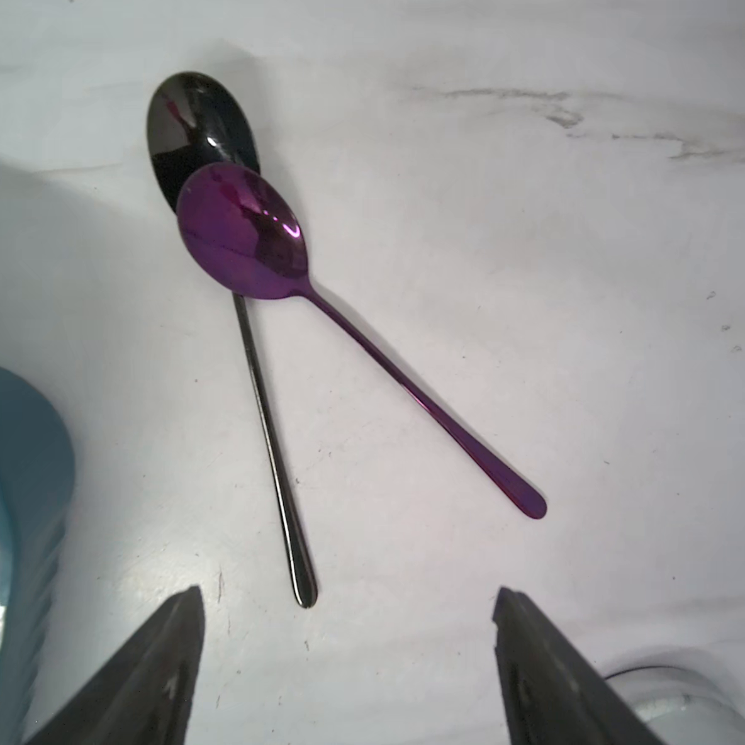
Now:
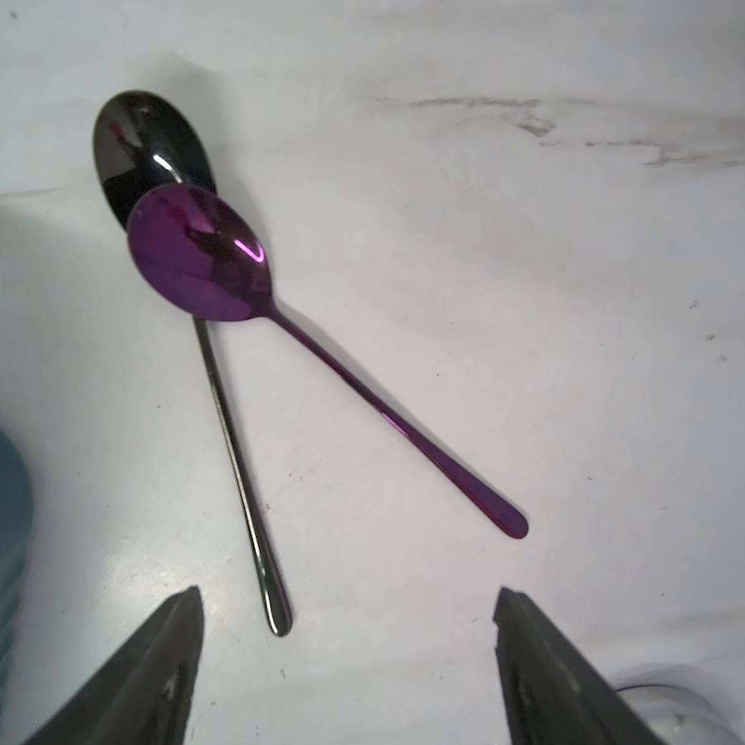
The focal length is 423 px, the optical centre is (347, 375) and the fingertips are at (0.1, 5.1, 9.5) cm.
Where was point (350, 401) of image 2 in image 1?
[380, 380]
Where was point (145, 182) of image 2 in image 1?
[197, 160]
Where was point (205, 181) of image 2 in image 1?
[250, 161]
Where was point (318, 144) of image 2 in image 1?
[356, 130]
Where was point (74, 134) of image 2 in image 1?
[125, 114]
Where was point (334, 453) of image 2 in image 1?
[362, 430]
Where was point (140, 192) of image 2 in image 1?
[191, 170]
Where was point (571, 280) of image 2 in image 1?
[593, 269]
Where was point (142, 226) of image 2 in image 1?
[191, 202]
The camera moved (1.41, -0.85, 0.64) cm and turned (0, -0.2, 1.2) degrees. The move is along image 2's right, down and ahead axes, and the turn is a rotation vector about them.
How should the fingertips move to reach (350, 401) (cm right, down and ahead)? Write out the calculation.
Same point in image 1: (380, 380)
Lens distortion: small
Corrected for the turn = (380, 380) rotated by (0, 0.2, -1.2) degrees = (382, 379)
Disparity in x = 382 − 350 = 32 px
Pixels from centre = 382 − 347 = 35 px
Depth = (focal length × move right − pixels from centre × move ahead) ÷ disparity = (423 × 1.41 − 35 × 0.64) ÷ 32 = (596.43 − 22.4) ÷ 32 = 574.03 ÷ 32 = 17.9 cm
Right of the camera = (x − centre x) × depth ÷ focal length = (350 − 347) × 17.9 ÷ 423 = 0.1 cm
Down from the camera = (y − centre y) × depth ÷ focal length = (401 − 375) × 17.9 ÷ 423 = 1.1 cm
From the fingertips = (right, down, depth) − fingertips = (0.1, 1.1, 17.9) − (0.1, 5.1, 9.5) = (0.0, -4.0, 8.4) cm
Would closing now pinch that exact spot? no
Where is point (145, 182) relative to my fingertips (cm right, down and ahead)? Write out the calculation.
Same point in image 1: (197, 160)
Lens distortion: small
Corrected for the turn = (197, 160) rotated by (0, 0.2, -1.2) degrees = (194, 163)
Disparity in x = 194 − 145 = 49 px
Pixels from centre = 194 − 347 = -153 px
Depth = (focal length × move right − pixels from centre × move ahead) ÷ disparity = (423 × 1.41 − (-153) × 0.64) ÷ 49 = (596.43 − (-97.92)) ÷ 49 = 694.35 ÷ 49 = 14.2 cm
Right of the camera ≈ -6.8 cm
Down from the camera ≈ -6.0 cm
From the fingertips = (right, down, depth) − fingertips = (-6.8, -6.0, 14.2) − (0.1, 5.1, 9.5) = (-6.9, -11.1, 4.7) cm
Would closing now pinch that exact spot? no
